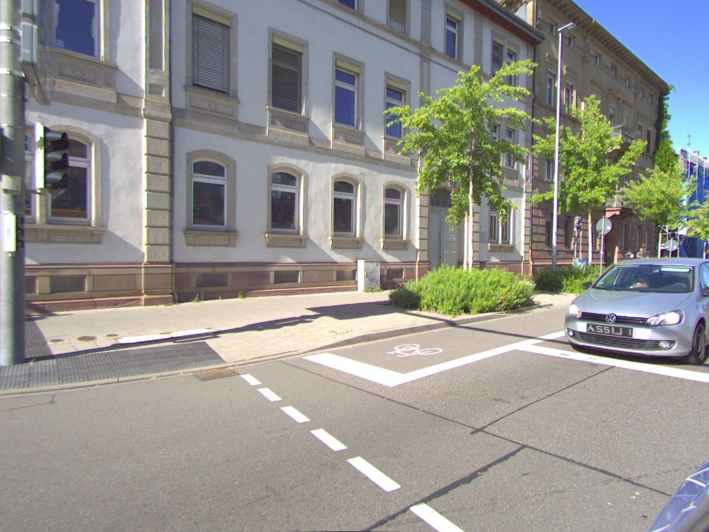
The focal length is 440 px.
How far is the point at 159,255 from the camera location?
10.9 metres

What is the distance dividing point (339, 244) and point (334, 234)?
0.38 metres

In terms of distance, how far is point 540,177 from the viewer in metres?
23.3

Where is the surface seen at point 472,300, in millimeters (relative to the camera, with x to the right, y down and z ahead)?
(2976, 836, 11127)

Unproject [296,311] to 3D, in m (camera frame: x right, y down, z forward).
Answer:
(-1.34, 1.00, 10.13)

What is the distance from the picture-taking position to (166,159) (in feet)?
35.7

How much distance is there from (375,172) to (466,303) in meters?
6.56

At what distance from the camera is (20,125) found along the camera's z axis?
230 inches

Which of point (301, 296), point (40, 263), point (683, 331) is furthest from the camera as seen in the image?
point (301, 296)

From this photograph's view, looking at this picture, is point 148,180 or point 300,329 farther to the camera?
point 148,180

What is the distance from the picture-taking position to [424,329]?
8983mm

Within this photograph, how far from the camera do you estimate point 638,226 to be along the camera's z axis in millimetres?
33189

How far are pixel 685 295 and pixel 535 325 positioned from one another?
3.35 meters

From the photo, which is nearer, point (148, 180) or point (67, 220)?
point (67, 220)

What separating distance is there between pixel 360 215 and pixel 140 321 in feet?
28.0

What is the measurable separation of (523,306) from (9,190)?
11.4 meters

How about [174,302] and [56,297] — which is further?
[174,302]

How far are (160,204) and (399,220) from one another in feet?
29.9

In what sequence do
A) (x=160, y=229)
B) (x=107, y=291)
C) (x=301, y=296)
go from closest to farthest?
(x=107, y=291)
(x=160, y=229)
(x=301, y=296)

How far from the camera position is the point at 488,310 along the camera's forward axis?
11.3 meters

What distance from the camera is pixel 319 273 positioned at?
14316 millimetres

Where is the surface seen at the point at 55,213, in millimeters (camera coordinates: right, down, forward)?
(-6639, -1128, 9668)

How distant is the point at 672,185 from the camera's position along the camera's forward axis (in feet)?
80.6
